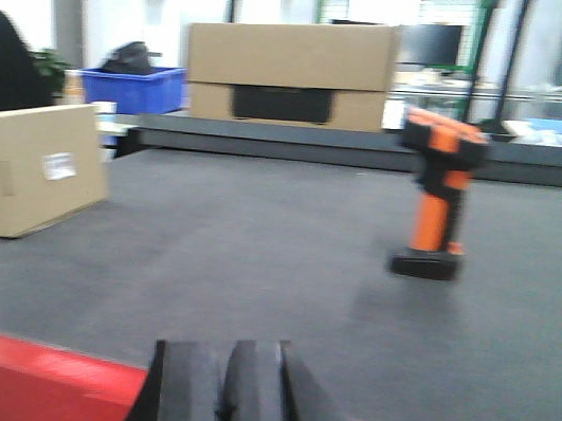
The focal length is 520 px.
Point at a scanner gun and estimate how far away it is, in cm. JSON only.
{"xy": [437, 190], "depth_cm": 53.5}
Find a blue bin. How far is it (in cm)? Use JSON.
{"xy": [130, 87], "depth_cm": 202.4}
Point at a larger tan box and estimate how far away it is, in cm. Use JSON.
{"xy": [289, 77], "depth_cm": 115.9}
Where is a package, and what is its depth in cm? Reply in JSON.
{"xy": [31, 170], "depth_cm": 69.8}
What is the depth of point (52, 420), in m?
0.378
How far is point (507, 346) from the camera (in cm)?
45.4
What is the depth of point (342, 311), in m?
0.509
